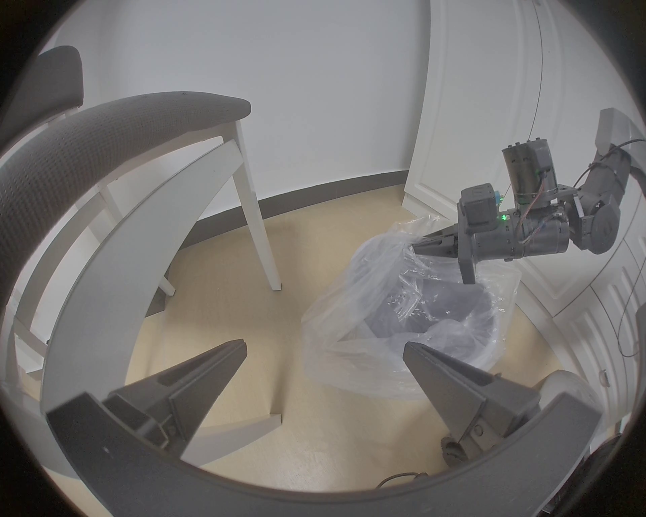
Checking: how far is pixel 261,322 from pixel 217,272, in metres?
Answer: roughly 0.251 metres
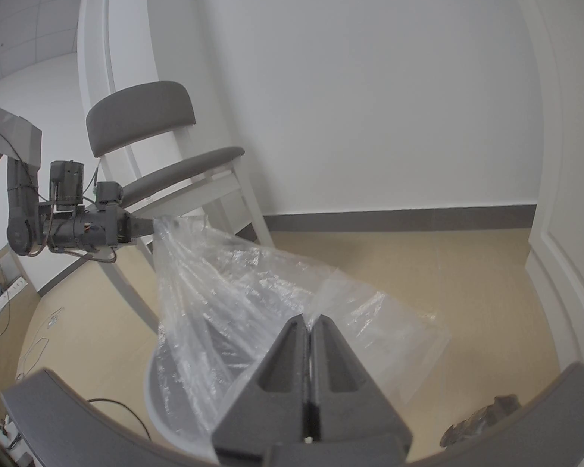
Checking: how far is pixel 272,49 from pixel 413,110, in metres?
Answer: roughly 0.545 metres
